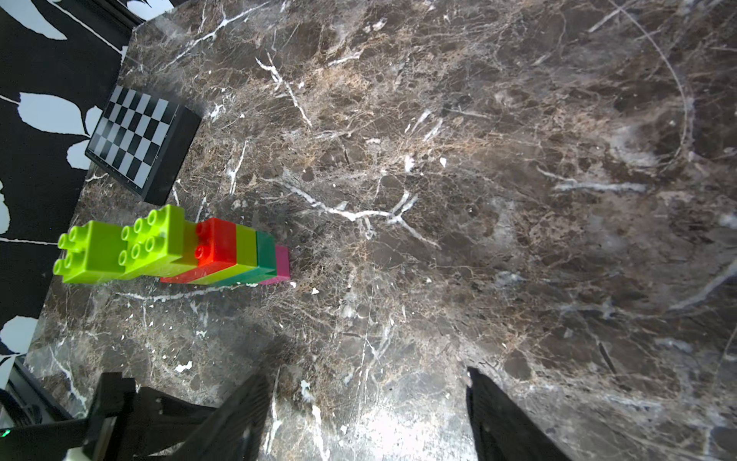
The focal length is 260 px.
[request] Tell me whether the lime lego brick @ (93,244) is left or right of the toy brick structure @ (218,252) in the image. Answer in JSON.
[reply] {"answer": "left"}
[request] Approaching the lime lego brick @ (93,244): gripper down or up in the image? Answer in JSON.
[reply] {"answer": "up"}
